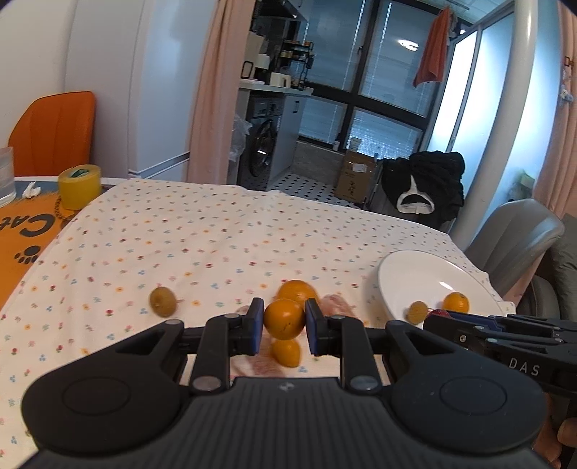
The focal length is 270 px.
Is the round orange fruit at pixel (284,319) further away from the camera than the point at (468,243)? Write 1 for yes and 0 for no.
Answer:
0
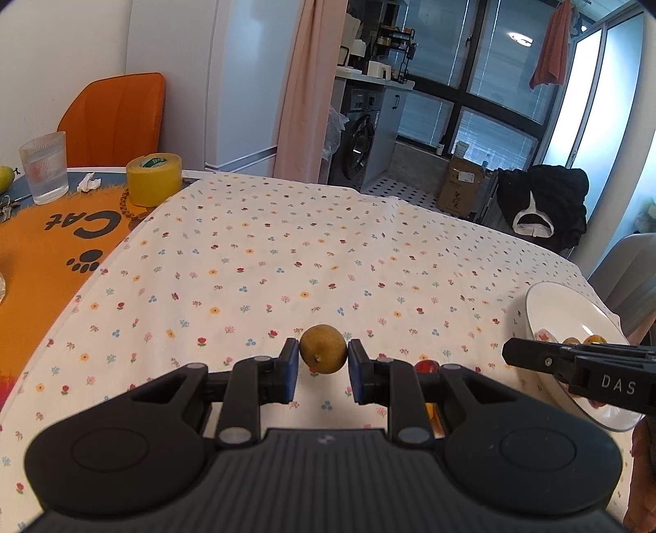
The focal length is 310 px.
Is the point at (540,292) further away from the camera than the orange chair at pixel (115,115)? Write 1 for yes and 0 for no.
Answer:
0
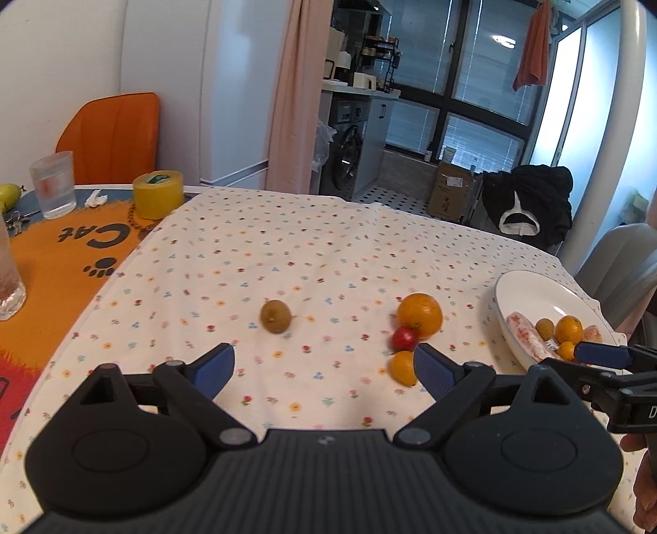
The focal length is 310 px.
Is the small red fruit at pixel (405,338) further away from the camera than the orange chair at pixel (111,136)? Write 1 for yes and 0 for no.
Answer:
0
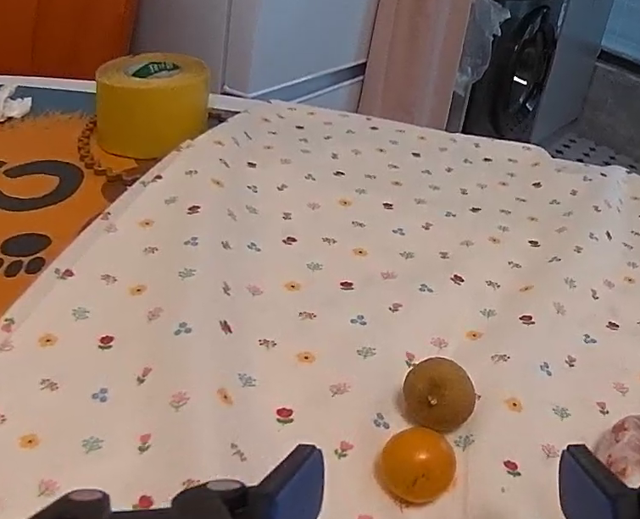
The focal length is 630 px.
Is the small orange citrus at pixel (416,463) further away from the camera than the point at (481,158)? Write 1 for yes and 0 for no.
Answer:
0
